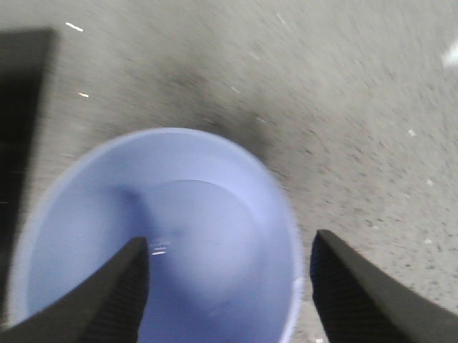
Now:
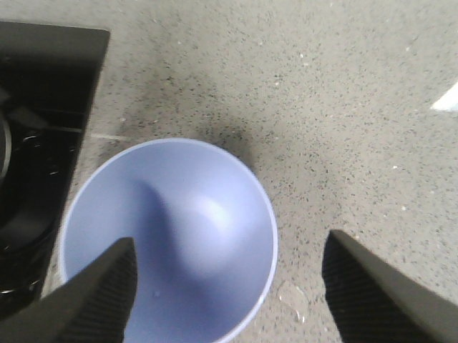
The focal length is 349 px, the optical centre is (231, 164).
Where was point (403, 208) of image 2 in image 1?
[430, 182]
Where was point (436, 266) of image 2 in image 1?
out of view
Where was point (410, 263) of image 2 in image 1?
[448, 251]
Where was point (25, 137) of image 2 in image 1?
out of view
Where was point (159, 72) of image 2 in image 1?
[119, 65]
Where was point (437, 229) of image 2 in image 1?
out of view
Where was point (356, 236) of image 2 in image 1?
[374, 227]
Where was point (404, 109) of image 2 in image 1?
[414, 61]
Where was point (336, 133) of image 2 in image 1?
[334, 104]
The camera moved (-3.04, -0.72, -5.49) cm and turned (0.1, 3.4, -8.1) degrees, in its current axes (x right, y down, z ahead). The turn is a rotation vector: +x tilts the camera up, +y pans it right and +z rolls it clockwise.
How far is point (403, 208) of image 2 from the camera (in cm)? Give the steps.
Same point in image 1: (430, 182)
Lens distortion: small
With the camera's turn undone = (430, 182) rotated by (-0.1, -3.4, 8.1) degrees = (399, 208)
Shift in x = 399 - 403 = -4 px, too small to triangulate
Depth ≈ 30.8 cm
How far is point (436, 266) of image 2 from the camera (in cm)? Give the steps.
Same point in image 1: out of view, so can't triangulate
Depth ≈ 29.3 cm
